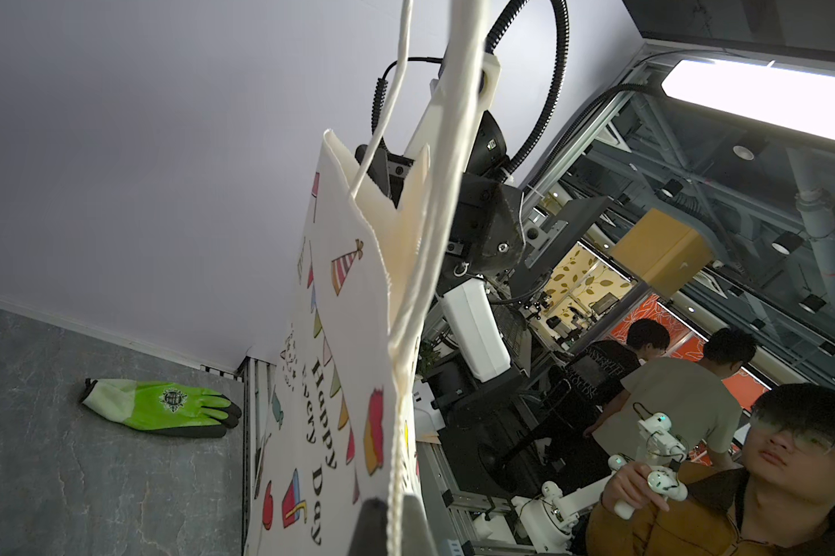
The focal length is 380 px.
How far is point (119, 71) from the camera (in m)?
0.50
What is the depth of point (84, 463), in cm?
50.4
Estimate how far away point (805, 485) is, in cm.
69.2
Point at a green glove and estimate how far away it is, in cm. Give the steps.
Position in the image: (172, 409)
Edge pixels: (156, 433), (164, 382)
Size in the image = sqrt((164 - 156)^2 + (433 - 382)^2) = 52 px
True size ≈ 8.1 cm
Depth = focal length * true size / size in the image = 380 * 8.1 / 52 = 59.2 cm
